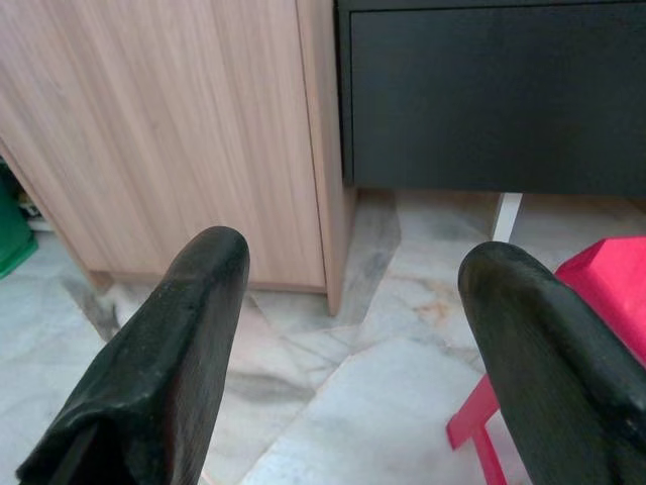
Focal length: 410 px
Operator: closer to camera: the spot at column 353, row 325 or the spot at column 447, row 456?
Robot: spot at column 447, row 456
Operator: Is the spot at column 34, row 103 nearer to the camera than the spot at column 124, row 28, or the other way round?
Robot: spot at column 124, row 28
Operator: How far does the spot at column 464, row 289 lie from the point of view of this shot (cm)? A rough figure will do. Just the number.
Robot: 10
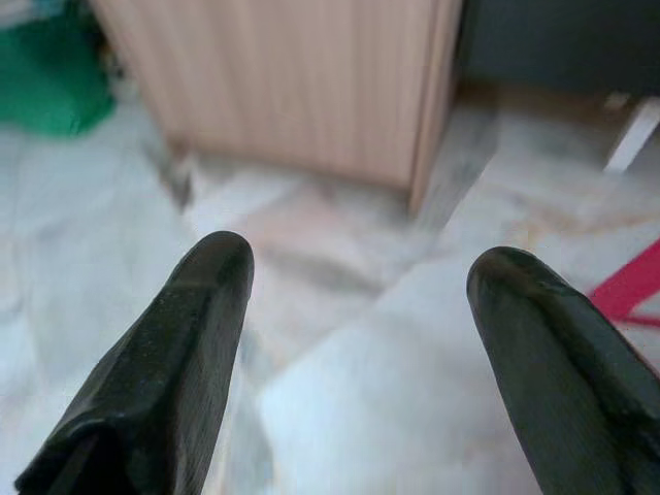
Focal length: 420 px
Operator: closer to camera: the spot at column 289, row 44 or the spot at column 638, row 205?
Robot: spot at column 289, row 44
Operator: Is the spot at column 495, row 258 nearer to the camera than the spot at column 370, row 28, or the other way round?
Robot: spot at column 495, row 258
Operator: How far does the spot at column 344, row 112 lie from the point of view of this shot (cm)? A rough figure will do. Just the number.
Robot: 70
